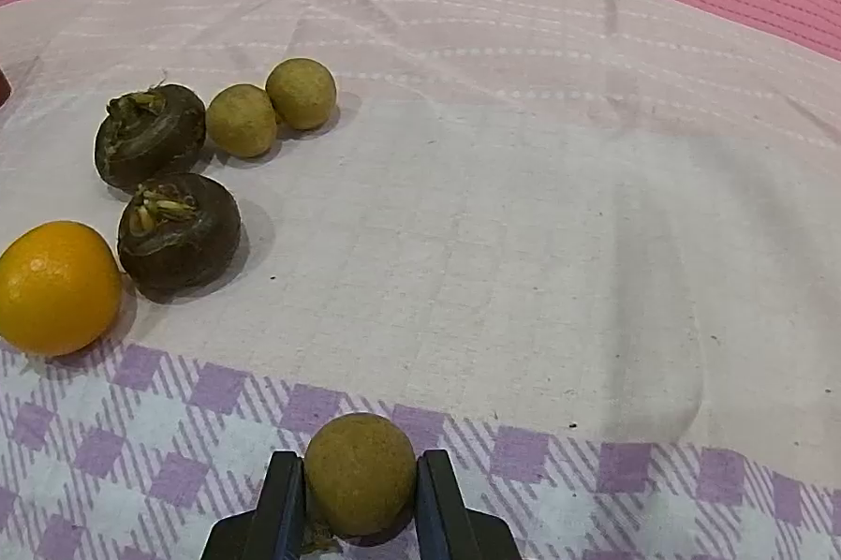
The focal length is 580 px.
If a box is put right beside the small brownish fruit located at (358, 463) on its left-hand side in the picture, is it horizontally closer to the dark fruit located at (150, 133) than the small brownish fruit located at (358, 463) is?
Yes.
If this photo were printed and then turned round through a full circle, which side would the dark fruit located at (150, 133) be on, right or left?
Left.
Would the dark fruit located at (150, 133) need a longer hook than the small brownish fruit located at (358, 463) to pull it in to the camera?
Yes.
